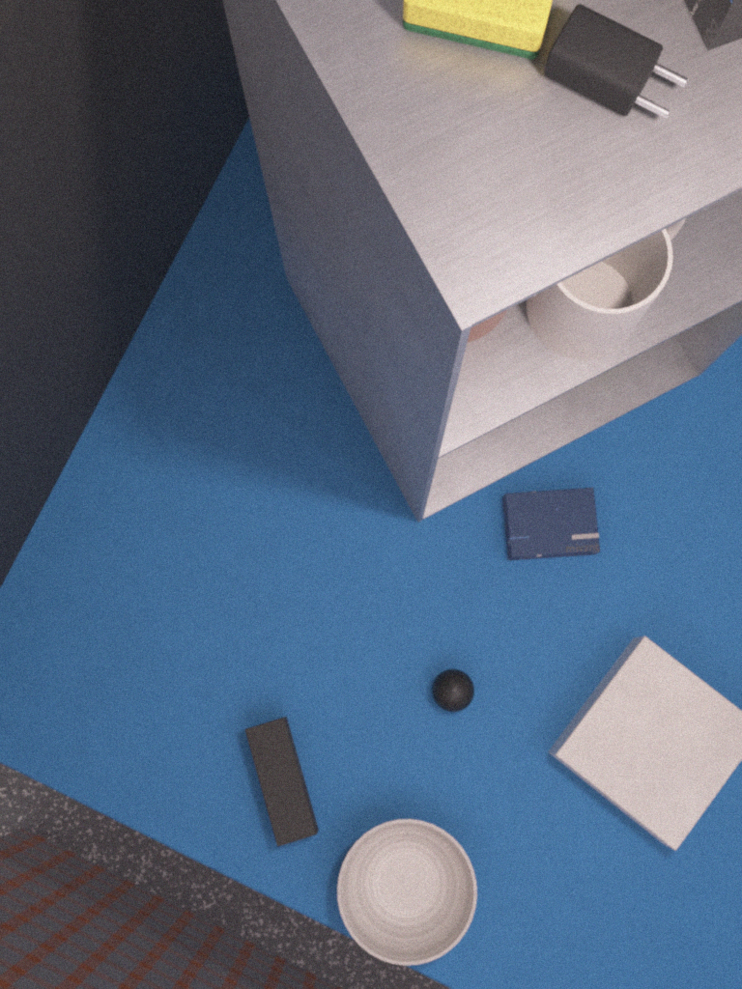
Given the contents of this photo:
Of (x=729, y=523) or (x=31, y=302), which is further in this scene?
(x=729, y=523)

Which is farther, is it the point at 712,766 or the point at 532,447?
the point at 532,447

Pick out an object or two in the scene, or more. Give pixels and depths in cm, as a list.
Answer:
- box (654,741): 105.9 cm

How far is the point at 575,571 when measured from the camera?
1.14 m

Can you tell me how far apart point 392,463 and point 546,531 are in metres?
0.17

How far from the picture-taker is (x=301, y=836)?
1060mm

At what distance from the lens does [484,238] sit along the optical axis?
536mm

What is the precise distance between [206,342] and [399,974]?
3.531 ft

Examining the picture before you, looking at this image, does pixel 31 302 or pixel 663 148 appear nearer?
pixel 663 148

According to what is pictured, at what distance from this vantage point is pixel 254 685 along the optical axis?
112.2 centimetres

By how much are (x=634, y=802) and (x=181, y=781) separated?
0.45m

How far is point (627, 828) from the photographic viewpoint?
1.09m

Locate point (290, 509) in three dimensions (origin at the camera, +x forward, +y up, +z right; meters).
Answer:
(1.153, -0.016, -0.085)

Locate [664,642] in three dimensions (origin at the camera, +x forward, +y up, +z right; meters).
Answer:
(1.125, -0.152, 0.300)

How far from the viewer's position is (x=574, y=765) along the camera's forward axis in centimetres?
105.6

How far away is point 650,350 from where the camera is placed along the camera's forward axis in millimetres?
1173

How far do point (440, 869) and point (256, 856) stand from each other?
0.599 feet

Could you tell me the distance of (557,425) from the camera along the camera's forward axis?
3.806 ft
